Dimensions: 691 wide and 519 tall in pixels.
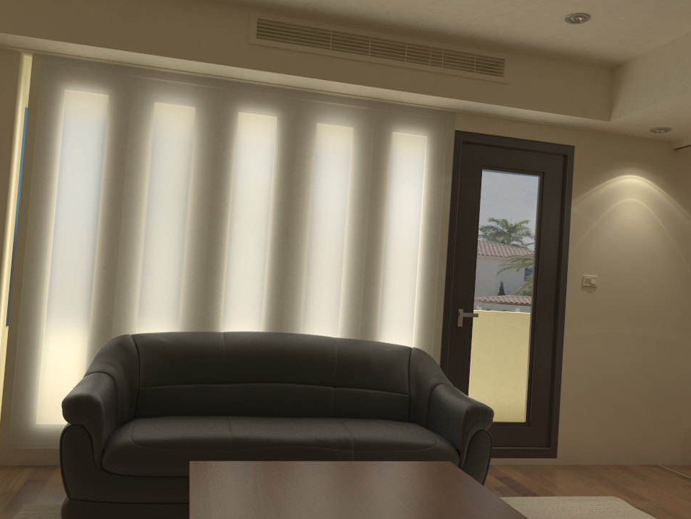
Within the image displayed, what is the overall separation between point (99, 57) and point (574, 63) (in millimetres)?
3286

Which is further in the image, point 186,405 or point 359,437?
point 186,405

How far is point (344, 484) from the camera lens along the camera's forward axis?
2.55m

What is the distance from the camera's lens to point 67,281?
160 inches

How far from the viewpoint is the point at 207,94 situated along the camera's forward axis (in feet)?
14.1

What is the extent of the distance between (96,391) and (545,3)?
3313 millimetres

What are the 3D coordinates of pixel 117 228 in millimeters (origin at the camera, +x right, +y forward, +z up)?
(-1481, 4149, 203)

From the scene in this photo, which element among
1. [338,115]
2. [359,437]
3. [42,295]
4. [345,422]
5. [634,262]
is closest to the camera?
[359,437]

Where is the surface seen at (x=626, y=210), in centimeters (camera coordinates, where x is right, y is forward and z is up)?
(224, 508, 39)

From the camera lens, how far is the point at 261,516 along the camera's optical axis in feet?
7.05

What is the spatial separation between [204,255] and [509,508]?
8.62 ft

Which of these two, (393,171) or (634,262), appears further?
(634,262)

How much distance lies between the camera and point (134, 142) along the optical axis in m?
4.18

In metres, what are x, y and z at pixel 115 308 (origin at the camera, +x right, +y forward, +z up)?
(-1.49, 4.14, -0.32)

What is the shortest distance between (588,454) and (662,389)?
829 millimetres

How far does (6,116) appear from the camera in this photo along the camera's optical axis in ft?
13.2

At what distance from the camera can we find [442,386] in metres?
4.09

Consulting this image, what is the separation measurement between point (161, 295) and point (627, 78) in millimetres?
3584

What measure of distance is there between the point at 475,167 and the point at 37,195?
303 centimetres

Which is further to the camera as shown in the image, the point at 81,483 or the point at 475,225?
the point at 475,225

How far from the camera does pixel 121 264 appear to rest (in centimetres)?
415

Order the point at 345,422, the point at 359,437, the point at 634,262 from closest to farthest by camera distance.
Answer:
the point at 359,437 < the point at 345,422 < the point at 634,262

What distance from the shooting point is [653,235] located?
5.13m
